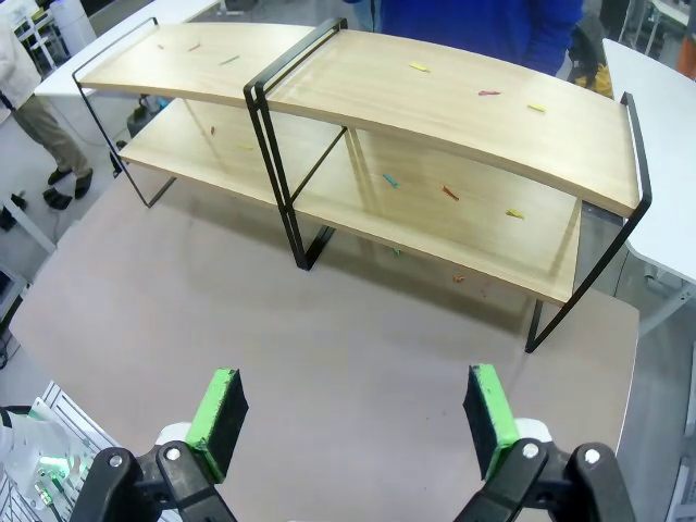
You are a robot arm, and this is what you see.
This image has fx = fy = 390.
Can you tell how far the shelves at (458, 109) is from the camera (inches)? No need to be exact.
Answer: 15 inches
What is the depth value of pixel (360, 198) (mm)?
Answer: 551 millimetres
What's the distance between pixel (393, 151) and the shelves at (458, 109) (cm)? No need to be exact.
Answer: 24 centimetres
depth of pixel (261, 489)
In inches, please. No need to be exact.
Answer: 20 inches
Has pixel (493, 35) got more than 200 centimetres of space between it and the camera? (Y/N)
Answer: N
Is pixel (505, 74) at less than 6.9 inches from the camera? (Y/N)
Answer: N
